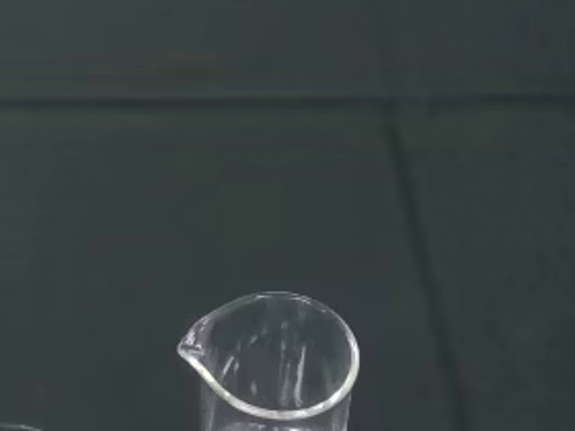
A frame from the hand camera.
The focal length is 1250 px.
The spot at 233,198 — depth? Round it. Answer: 74cm from the camera.
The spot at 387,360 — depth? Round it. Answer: 65cm from the camera.
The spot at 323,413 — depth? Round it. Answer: 52cm from the camera.
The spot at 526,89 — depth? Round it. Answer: 83cm from the camera.
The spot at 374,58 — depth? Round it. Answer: 85cm from the camera.
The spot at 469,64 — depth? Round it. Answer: 85cm from the camera.
